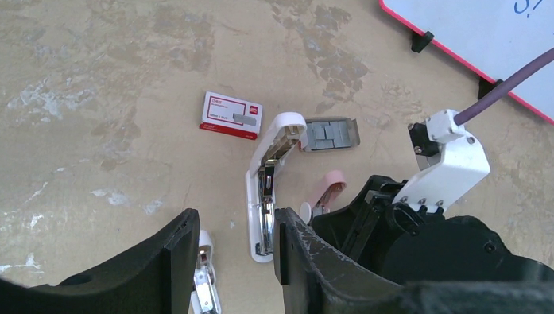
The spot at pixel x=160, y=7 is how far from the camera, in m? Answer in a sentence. That's 0.398 metres.
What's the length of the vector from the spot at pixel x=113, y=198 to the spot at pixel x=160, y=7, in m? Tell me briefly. 0.230 metres or so.
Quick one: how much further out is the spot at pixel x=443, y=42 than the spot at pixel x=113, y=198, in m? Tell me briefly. Close to 0.188 metres.
